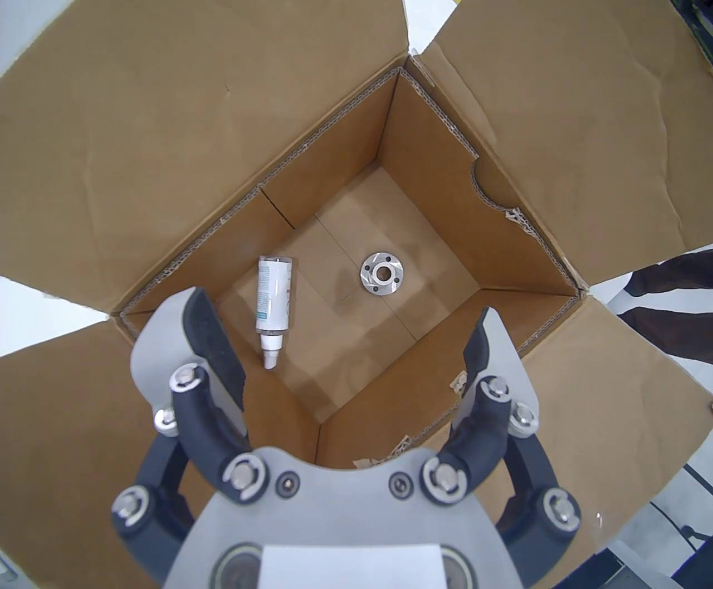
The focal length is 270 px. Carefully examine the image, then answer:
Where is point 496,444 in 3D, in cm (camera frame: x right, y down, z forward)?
(4.0, 4.0, 6.9)

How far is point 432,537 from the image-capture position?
0.050 metres

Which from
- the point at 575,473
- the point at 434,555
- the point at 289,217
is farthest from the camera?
the point at 289,217

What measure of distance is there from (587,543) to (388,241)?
0.937 feet

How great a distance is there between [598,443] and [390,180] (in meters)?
0.290

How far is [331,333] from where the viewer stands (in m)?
0.311

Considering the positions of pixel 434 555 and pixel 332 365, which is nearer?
pixel 434 555

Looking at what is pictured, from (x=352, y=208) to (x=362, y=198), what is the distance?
0.63 inches

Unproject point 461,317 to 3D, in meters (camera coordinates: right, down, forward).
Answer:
(0.126, 0.023, 0.292)

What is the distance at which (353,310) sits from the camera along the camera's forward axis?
1.025ft

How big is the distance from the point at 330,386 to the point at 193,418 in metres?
0.256

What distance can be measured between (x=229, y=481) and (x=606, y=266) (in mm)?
235

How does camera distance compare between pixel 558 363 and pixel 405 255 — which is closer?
pixel 558 363

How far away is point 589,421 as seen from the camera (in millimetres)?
146

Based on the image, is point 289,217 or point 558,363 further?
point 289,217

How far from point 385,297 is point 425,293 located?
47 mm

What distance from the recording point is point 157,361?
85 mm

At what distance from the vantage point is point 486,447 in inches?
2.69

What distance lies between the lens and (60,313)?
299 mm

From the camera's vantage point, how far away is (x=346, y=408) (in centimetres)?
30.6

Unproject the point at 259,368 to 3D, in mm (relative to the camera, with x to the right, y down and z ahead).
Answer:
(-95, 78, 288)

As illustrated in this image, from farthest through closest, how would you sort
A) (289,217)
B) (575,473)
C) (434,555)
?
(289,217) → (575,473) → (434,555)

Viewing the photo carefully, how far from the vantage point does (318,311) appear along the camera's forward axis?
1.021ft
